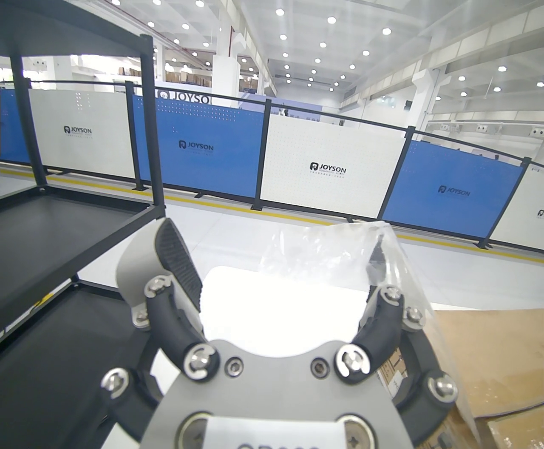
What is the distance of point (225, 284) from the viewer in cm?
45.0

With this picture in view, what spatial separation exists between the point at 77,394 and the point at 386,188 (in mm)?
2706

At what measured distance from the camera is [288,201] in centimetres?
250.8

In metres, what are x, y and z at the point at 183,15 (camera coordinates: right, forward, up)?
(-2.113, 4.205, 4.705)

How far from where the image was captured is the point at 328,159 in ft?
7.379

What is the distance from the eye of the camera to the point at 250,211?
241.0 centimetres

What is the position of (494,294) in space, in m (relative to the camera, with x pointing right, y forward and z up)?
(1.900, 1.622, -0.610)

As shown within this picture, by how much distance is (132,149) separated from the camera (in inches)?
89.58

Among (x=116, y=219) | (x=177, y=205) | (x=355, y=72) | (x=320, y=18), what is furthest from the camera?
(x=355, y=72)

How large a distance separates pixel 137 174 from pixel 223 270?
2552 millimetres

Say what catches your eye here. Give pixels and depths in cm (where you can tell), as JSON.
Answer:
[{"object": "rack", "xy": [63, 238], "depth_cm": 32.1}, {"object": "clear plastic film", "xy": [341, 251]}]

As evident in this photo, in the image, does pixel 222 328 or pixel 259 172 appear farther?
pixel 259 172

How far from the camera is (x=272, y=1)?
156.02 inches

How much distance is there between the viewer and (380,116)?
6062mm

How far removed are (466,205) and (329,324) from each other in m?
2.949

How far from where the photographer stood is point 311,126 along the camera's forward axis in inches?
83.03

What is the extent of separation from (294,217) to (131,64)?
15.854 feet
